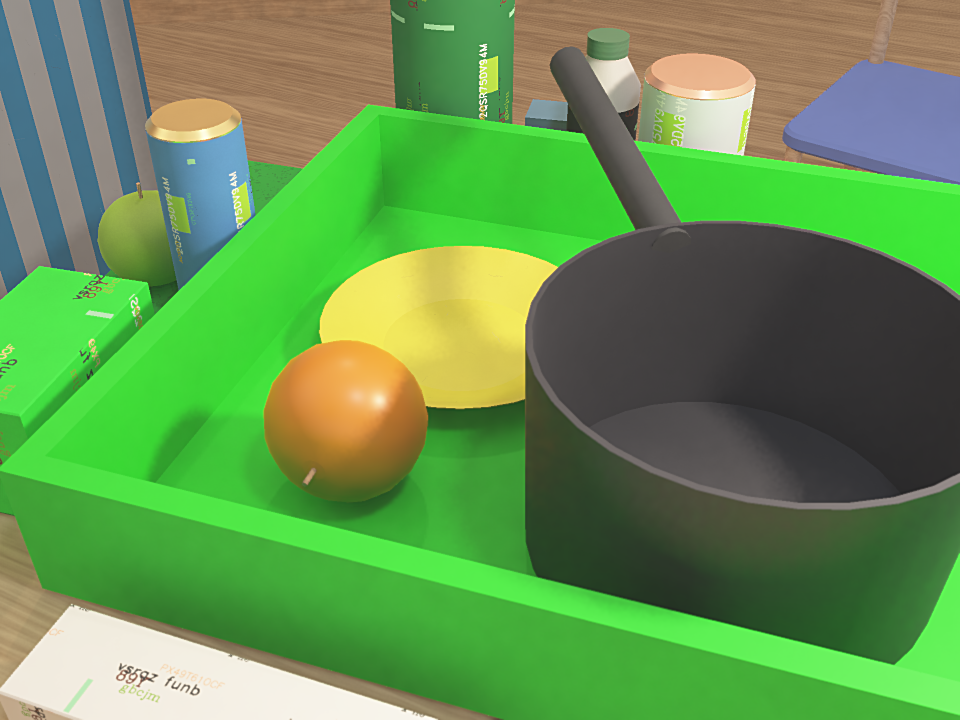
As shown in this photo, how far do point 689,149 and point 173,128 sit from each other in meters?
0.327

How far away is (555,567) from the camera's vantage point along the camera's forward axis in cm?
45.1

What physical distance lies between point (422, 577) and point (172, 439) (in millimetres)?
210

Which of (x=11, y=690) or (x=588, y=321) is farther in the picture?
(x=588, y=321)

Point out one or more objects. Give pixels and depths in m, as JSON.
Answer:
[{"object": "pot", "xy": [741, 411], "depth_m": 0.569}]

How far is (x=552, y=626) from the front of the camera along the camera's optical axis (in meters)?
0.383

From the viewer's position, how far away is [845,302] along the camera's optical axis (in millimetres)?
511

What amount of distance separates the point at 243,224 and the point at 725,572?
0.361m

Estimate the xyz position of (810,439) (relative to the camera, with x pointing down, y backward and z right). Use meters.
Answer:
(0.042, -0.550, 0.175)

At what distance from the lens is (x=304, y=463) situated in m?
0.483

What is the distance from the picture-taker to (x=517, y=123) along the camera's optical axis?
2837mm

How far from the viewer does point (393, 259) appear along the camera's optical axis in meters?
0.669

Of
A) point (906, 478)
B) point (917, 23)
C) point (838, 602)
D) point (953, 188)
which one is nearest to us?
point (838, 602)

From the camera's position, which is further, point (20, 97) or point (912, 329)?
point (20, 97)

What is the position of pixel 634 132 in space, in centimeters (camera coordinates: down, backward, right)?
(-16.9, -77.0, 11.5)

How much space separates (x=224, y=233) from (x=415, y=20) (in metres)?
0.214

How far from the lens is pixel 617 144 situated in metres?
0.555

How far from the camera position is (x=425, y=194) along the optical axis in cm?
75.4
